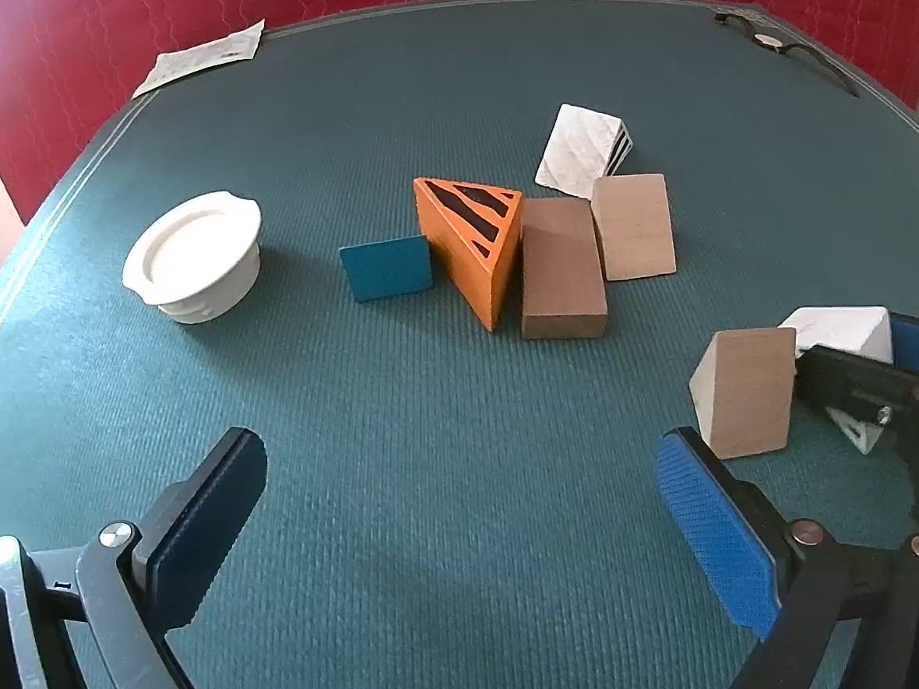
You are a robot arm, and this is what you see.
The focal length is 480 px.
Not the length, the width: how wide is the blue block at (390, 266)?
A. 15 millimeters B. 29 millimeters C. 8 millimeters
B
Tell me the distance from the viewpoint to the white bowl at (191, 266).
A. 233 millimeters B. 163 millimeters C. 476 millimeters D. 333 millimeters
B
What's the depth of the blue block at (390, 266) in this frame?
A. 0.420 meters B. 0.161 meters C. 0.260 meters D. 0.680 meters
B
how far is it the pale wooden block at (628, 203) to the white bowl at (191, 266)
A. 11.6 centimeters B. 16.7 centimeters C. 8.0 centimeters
B
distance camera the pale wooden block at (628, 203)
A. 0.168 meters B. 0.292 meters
A
